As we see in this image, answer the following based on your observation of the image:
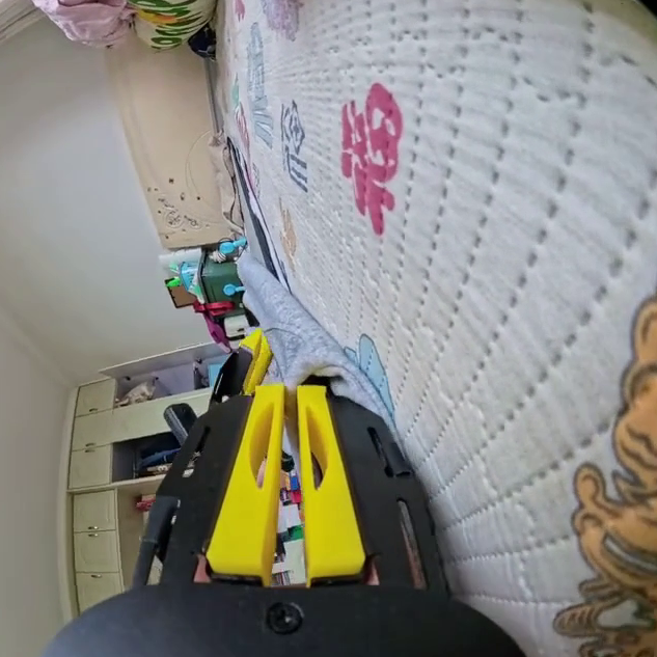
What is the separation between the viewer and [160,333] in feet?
9.932

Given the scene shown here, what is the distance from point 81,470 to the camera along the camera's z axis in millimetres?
2360

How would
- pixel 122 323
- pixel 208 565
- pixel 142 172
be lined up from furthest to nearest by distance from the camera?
1. pixel 122 323
2. pixel 142 172
3. pixel 208 565

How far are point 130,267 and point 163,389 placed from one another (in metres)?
1.623

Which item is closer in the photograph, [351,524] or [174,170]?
[351,524]

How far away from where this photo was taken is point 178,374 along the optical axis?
3.398 m

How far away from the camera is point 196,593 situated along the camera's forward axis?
1.37 inches

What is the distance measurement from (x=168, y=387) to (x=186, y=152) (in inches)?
105.00

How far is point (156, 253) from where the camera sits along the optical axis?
8.011ft

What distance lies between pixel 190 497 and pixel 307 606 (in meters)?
0.042

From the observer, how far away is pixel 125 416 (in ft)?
9.385

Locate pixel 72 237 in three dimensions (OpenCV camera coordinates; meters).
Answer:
(-2.183, -0.955, 1.962)

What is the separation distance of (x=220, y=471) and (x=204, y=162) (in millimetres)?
2592

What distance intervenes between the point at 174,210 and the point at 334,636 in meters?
2.774

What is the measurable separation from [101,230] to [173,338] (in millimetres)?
1491

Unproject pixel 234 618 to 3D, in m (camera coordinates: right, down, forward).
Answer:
(-0.015, 0.048, 0.032)

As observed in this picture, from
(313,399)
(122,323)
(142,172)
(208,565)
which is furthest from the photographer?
(122,323)

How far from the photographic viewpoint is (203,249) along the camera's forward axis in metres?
2.519

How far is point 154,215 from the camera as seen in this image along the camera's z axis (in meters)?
2.206

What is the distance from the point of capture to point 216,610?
32mm

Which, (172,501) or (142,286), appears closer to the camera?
(172,501)

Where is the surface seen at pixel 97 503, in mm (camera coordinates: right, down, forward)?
(-2649, 1879, 2256)

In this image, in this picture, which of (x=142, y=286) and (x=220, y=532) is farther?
(x=142, y=286)
